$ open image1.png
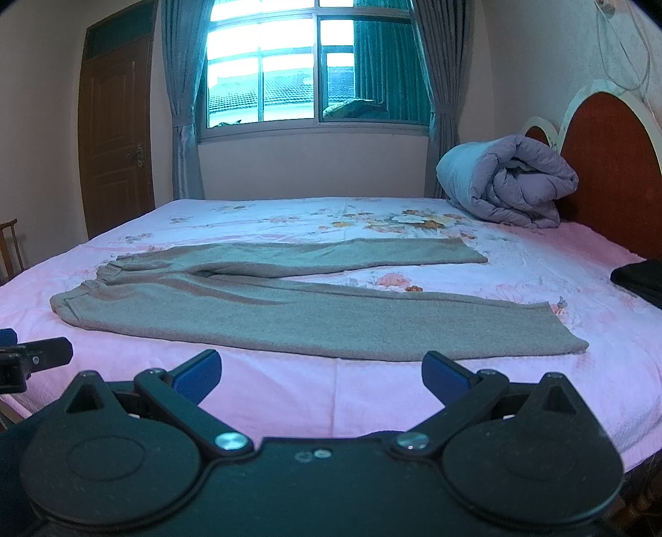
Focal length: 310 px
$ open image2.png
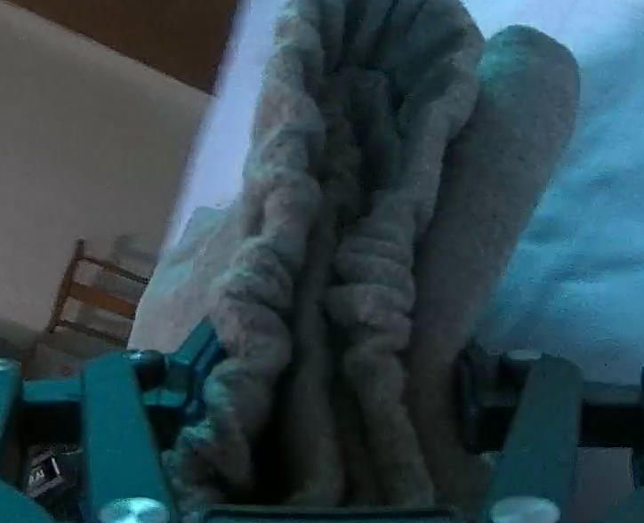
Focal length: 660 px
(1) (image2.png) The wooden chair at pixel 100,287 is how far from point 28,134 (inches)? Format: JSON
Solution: {"estimate_in": 25.3}
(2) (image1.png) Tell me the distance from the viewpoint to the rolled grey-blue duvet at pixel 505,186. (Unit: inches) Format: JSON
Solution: {"estimate_in": 36.7}
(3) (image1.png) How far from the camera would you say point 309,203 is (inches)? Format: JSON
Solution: {"estimate_in": 53.4}
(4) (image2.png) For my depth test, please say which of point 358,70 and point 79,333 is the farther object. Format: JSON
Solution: {"estimate": "point 79,333"}
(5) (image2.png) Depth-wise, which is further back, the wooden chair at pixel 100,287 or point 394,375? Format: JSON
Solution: {"estimate": "wooden chair at pixel 100,287"}
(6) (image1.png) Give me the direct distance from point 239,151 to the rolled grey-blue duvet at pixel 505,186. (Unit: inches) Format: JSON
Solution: {"estimate_in": 64.0}
